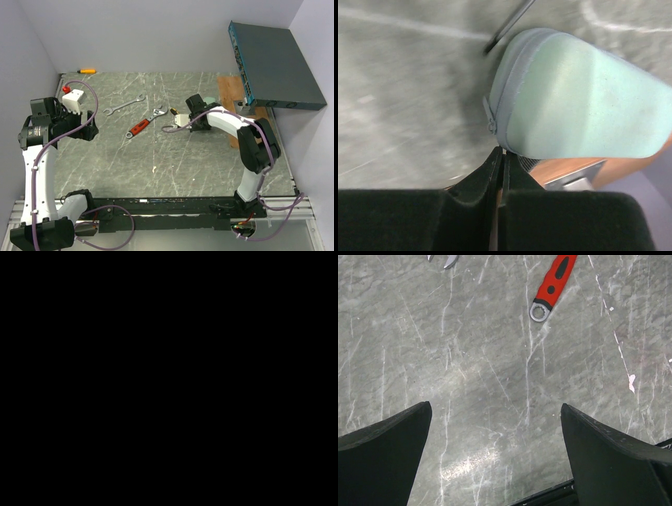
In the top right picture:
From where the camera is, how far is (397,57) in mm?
117

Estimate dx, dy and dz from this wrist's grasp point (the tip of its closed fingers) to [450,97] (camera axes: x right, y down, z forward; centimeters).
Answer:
(-3.6, -3.6, 0.2)

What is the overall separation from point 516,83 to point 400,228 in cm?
10.0

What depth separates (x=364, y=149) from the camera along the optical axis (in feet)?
0.521

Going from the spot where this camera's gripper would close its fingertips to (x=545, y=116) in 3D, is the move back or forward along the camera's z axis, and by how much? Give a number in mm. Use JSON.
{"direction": "back", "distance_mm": 19}

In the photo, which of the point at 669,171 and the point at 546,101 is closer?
the point at 546,101

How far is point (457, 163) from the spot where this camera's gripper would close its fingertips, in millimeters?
83

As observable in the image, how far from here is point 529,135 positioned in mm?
132

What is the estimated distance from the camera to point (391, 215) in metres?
0.032

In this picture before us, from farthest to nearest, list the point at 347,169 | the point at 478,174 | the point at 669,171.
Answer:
the point at 669,171 → the point at 347,169 → the point at 478,174

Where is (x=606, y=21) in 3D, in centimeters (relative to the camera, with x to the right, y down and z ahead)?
(6.9, -7.0, 15.0)

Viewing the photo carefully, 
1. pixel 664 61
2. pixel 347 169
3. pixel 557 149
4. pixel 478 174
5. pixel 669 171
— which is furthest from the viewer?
pixel 669 171

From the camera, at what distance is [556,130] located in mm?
139

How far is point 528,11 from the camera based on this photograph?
0.124 meters

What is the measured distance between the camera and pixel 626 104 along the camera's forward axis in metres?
0.161

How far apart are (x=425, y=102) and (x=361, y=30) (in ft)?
0.179

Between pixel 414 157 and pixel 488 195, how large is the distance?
0.130m

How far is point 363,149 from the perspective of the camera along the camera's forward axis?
15.8 cm

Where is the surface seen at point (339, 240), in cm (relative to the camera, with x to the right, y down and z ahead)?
(-2.2, 1.5, 3.0)

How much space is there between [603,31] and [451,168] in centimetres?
17.4

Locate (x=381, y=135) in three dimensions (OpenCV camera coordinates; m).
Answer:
(-0.083, 0.006, 0.155)

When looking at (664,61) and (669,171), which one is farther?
(669,171)

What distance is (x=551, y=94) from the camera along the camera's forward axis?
126 millimetres

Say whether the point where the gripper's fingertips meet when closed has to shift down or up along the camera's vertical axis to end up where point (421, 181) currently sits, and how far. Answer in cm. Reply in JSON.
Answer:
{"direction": "down", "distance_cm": 3.4}

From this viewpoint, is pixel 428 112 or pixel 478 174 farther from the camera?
pixel 428 112

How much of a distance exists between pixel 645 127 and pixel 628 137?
0.068 ft

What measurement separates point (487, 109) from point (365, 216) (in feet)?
0.362
